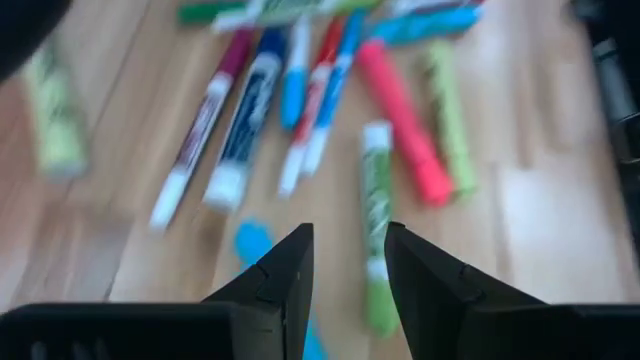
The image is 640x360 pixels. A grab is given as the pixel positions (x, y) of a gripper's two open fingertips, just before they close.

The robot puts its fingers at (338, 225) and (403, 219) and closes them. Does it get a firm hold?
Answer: Yes

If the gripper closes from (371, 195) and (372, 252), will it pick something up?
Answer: No

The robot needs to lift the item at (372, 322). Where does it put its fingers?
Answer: [[344, 220], [397, 225]]

